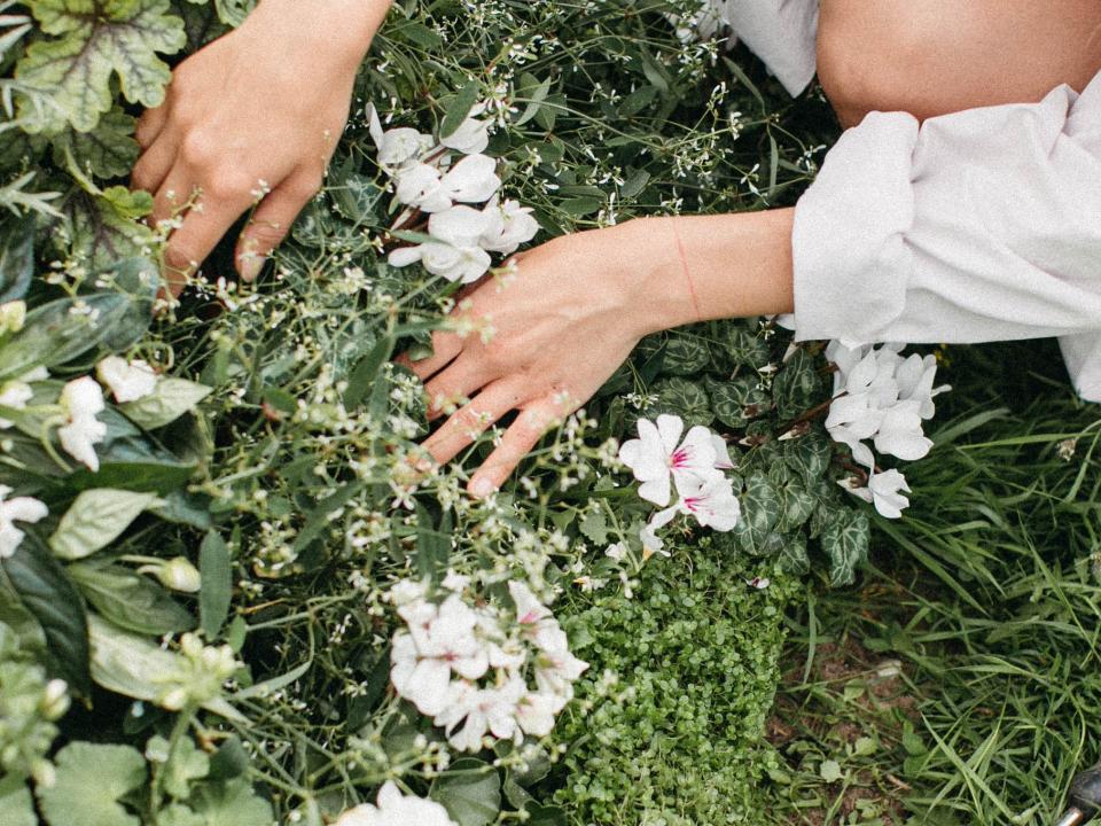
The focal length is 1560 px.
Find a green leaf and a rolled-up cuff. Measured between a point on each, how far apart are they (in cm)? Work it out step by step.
Green leaf: at (139, 667), depth ≈ 72.0 cm
Rolled-up cuff: at (856, 232), depth ≈ 84.7 cm
Offset in the image plane ≈ 41.6 cm
Depth offset = 84.7 − 72.0 = 12.7 cm
Straight-line distance = √(offset in the image plane² + depth offset²) = √(41.6² + 12.7²) = 43.5 cm
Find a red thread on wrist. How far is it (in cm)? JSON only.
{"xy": [686, 269], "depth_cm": 87.4}
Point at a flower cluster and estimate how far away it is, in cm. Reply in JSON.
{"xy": [482, 663], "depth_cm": 74.8}
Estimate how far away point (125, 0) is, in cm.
77.2
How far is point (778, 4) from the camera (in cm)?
96.0
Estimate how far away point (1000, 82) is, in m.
0.878
